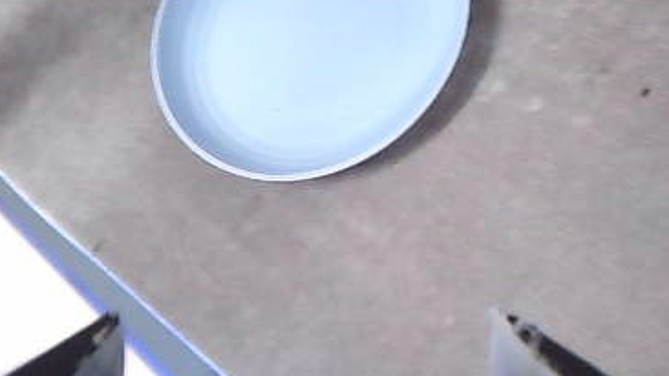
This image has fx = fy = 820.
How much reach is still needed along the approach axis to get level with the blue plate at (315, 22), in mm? 393
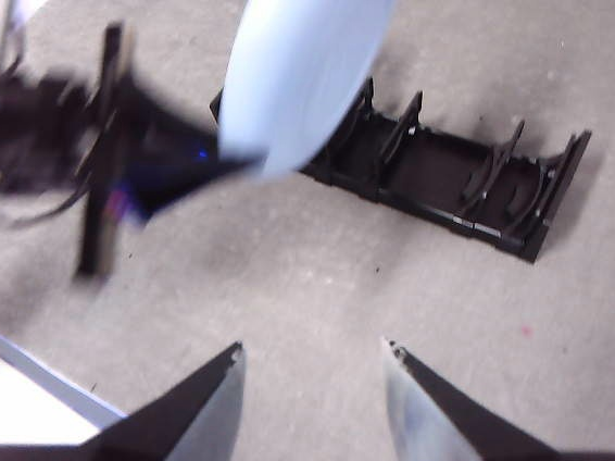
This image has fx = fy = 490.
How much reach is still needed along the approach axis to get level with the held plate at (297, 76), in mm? 217
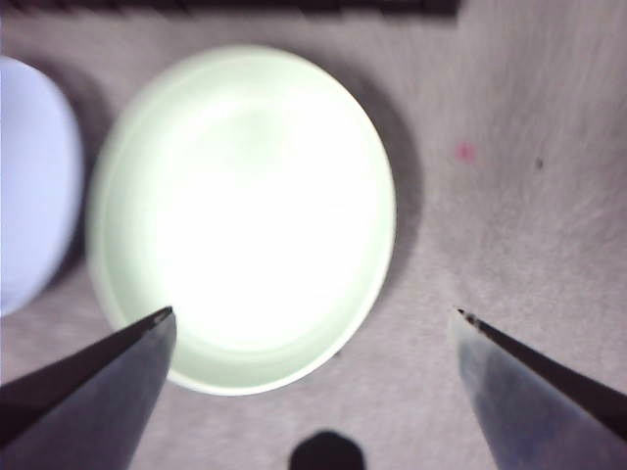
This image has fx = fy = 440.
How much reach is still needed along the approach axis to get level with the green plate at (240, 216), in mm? 153
